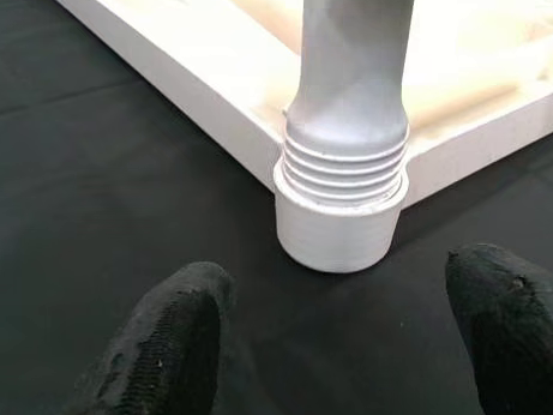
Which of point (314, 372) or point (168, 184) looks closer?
point (314, 372)

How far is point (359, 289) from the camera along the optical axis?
0.646ft

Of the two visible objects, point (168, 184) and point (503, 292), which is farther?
point (168, 184)

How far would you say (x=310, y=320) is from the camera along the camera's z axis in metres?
0.184

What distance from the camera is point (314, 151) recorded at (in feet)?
0.550

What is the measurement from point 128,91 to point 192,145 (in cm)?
7.7

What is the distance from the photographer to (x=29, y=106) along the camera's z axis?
0.981 feet

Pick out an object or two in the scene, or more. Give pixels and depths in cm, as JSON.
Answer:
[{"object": "corner socket", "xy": [335, 226], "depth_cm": 17.9}]

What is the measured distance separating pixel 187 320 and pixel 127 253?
139 millimetres

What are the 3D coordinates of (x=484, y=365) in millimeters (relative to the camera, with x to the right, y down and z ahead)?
(35, 26, 79)

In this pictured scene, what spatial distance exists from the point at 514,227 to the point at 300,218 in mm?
119

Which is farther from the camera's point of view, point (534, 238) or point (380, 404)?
point (534, 238)

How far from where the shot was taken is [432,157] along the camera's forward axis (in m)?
0.220

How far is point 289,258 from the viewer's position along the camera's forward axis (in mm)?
208

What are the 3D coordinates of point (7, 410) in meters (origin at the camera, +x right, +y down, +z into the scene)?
(-0.081, 0.062, 0.151)

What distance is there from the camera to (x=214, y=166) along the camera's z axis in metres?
0.254

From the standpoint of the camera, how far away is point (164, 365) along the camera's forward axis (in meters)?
0.067
